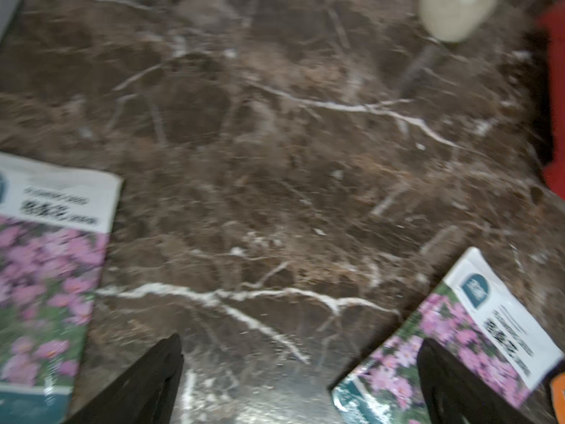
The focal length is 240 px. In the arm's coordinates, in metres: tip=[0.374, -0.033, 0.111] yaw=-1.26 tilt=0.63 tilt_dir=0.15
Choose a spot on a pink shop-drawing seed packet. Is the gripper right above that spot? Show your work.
Pink shop-drawing seed packet: at (34, 212)
Where the gripper would land: (282, 303)
Error right in the picture ≈ -0.181 m
Error up in the picture ≈ 0.064 m
Picture right, in the arm's axes = (cos(yaw), sin(yaw)) = (cos(-1.26), sin(-1.26)) = (0.306, -0.952)
Picture up, in the arm's axes = (-sin(yaw), cos(yaw)) = (0.952, 0.306)
Move = error right * picture right + error up * picture up = -0.181 * (0.306, -0.952) + 0.064 * (0.952, 0.306) = (0.006, 0.192) m
Goal = tip + move = (0.374, -0.033) + (0.006, 0.192) = (0.380, 0.159) m
Length of the move = sqrt(0.006^2 + 0.192^2) = 0.192 m
Lined up (within 0.02 m)? 0.192 >= 0.02, so no
